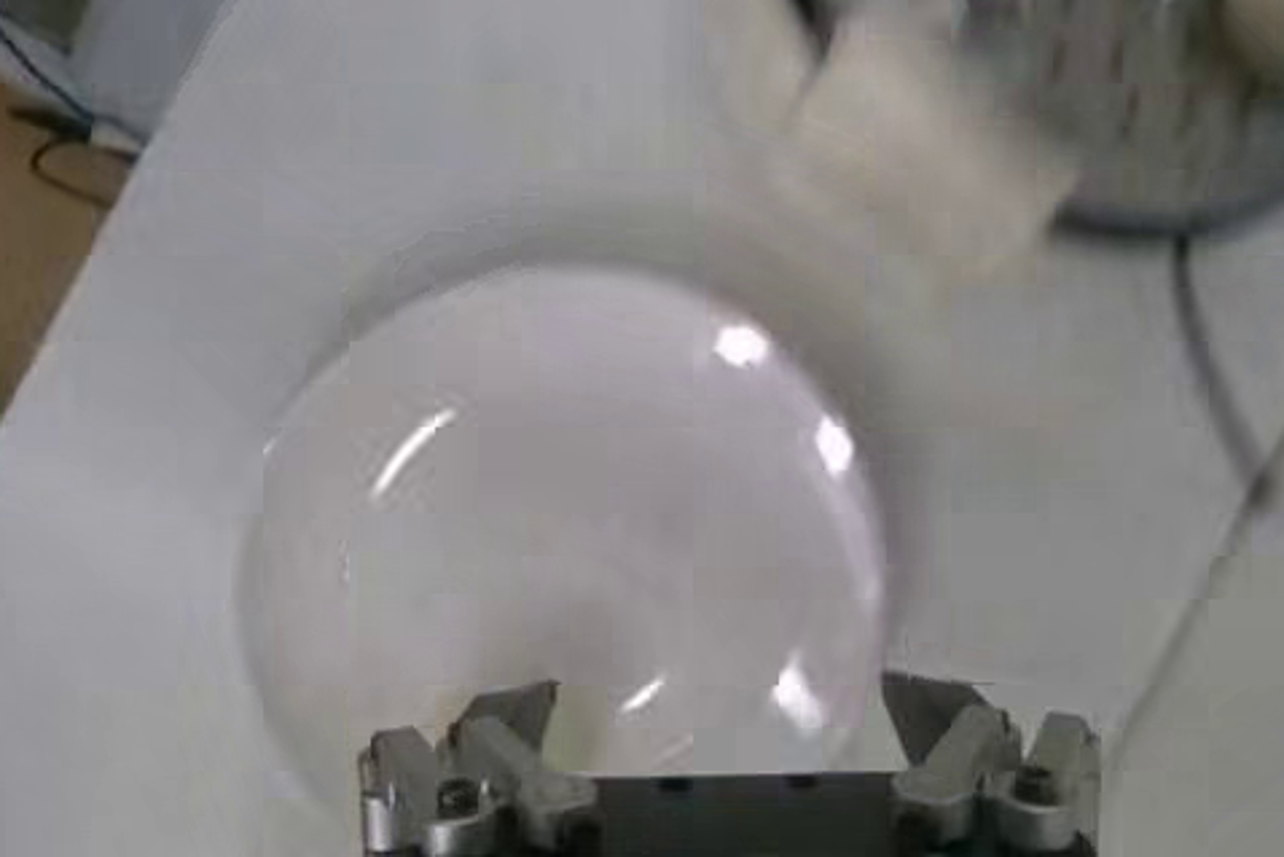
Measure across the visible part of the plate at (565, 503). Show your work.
True size: about 30.5 cm
Edge pixels: (245, 556), (872, 500)
Size in pixels = sqrt((872 - 245)^2 + (556 - 500)^2) = 629 px
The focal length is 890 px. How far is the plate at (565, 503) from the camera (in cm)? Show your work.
Distance from the camera = focal length * true size / size in pixels = 890 * 30.5 / 629 = 43.2 cm
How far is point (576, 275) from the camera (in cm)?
41.8
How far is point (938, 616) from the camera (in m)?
0.49
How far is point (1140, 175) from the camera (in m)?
0.33
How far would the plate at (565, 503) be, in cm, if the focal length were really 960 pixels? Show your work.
Distance from the camera = focal length * true size / size in pixels = 960 * 30.5 / 629 = 46.6 cm
